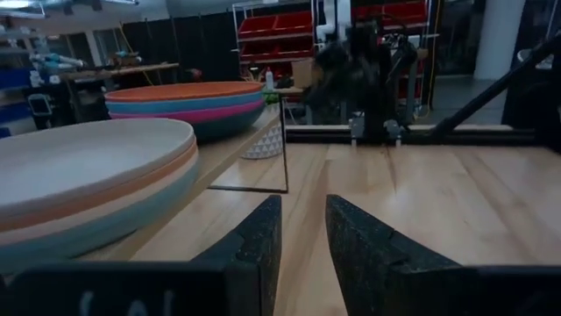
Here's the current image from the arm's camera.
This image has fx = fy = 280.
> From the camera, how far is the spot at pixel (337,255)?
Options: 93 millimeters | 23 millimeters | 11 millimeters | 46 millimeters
93 millimeters
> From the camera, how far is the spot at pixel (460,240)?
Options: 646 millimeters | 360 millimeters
360 millimeters
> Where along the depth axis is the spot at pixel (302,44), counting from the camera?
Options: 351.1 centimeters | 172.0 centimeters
351.1 centimeters
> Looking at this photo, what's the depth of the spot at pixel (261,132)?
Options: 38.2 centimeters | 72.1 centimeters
38.2 centimeters
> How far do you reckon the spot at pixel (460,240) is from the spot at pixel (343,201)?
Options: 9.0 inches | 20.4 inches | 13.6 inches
13.6 inches
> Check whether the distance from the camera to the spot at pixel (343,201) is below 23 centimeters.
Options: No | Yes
Yes
